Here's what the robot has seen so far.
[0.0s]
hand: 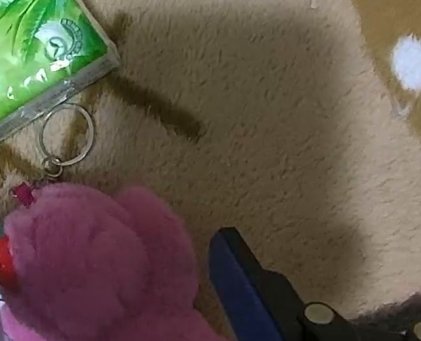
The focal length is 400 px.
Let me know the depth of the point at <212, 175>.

14.8cm

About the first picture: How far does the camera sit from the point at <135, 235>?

11.7cm

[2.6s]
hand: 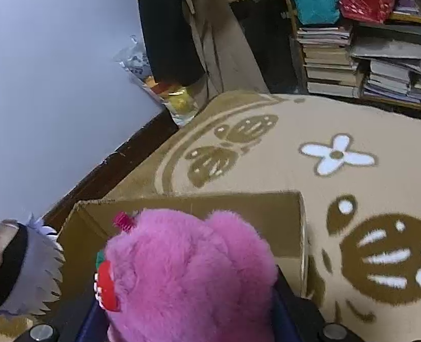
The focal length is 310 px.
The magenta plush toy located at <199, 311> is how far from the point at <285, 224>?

21.2cm

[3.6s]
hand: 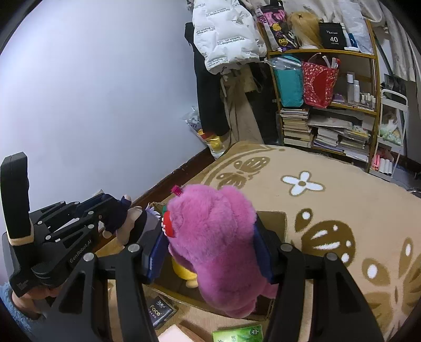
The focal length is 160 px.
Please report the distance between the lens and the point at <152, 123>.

107.4cm

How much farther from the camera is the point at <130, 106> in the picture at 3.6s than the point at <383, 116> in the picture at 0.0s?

78.4cm

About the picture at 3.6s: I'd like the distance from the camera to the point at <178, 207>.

9.3cm

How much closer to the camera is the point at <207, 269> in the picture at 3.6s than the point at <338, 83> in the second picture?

98.7cm

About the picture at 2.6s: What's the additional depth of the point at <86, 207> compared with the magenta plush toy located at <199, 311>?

24.5cm

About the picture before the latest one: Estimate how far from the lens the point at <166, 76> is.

115.1cm

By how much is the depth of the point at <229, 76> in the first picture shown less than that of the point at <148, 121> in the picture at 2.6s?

127.9cm

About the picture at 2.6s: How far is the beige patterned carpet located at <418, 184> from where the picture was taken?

34.4cm

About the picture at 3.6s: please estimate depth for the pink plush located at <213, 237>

8.7cm

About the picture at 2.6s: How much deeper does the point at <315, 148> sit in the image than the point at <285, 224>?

16.9cm

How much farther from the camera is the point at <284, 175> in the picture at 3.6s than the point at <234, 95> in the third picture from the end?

25.9cm

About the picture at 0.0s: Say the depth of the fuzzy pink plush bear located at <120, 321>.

10.7cm

